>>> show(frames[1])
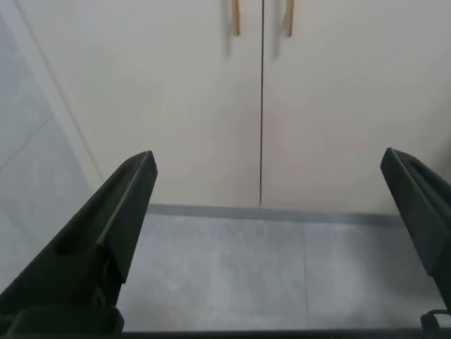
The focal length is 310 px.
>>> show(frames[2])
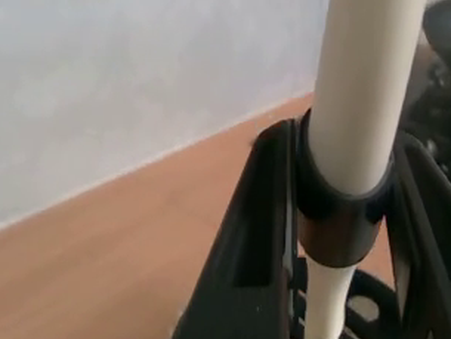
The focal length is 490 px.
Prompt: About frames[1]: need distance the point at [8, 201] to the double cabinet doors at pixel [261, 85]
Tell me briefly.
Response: Somewhere around 48.4cm.

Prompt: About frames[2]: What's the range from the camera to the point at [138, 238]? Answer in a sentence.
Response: That's 61.9cm.

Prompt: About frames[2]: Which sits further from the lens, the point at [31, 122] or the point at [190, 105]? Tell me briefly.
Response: Farther: the point at [190, 105]

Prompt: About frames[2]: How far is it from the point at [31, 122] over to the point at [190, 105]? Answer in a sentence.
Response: The distance is about 25.9cm.

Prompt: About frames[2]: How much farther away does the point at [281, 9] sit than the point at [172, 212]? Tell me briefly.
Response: 17.9cm.

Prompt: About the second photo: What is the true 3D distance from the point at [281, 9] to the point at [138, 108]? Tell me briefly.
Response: About 31.4cm.

